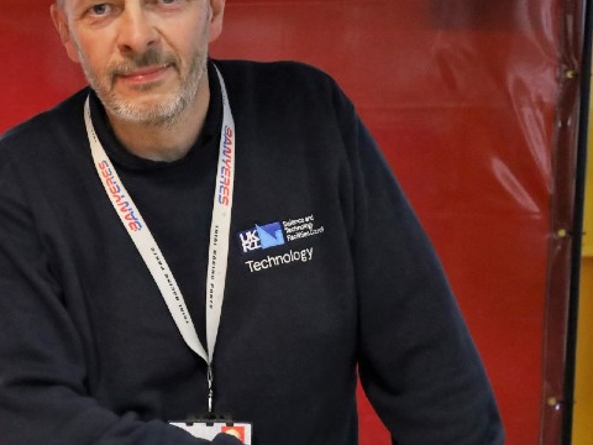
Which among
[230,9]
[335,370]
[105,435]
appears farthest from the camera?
[230,9]

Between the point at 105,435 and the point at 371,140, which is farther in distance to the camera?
the point at 371,140

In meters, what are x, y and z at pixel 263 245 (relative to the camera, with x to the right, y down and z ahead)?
(-0.05, 0.03, 1.46)

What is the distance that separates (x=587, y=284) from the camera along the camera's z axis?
283 cm

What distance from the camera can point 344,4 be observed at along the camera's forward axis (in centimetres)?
265

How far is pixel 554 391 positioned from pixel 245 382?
1.53m

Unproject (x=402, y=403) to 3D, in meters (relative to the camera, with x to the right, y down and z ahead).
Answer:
(0.15, 0.26, 1.45)

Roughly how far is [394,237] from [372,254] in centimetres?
4

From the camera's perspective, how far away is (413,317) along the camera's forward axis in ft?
4.72

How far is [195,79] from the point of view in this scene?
4.82 ft

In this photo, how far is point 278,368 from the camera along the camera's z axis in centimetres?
145

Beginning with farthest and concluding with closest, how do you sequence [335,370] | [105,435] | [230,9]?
[230,9], [335,370], [105,435]

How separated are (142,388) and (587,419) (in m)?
1.78

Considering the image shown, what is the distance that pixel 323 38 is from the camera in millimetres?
2655

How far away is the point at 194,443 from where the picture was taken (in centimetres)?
127

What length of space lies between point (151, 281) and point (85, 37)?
37 cm

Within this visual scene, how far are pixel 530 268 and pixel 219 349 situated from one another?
147 centimetres

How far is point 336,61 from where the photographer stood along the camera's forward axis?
266 cm

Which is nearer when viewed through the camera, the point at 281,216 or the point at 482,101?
the point at 281,216

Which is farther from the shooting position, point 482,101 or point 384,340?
point 482,101

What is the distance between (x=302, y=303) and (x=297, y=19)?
53.7 inches

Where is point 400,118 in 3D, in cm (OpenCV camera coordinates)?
(28, -28, 268)

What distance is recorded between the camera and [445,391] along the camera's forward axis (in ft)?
4.69
